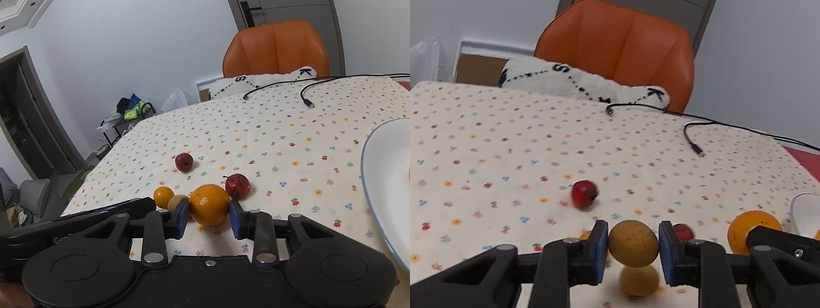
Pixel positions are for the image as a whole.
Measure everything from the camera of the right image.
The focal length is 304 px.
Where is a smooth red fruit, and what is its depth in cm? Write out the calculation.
Position in the image: (584, 194)
Opposite edges: (571, 187), (594, 201)
Apparent span = √((594 - 571)² + (201 - 187)²) = 27 px
True span ≈ 2.3 cm
Distance from the camera = focal length · true span / apparent span = 304 · 2.3 / 27 = 25.9 cm
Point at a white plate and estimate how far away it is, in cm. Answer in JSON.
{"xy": [811, 217], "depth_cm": 34.0}
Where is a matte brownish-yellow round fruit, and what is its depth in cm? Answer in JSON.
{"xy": [633, 243], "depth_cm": 13.6}
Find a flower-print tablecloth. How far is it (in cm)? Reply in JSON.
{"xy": [455, 162], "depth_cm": 25.6}
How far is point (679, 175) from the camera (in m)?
0.37
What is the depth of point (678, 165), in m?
0.40
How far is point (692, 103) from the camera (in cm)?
180.5
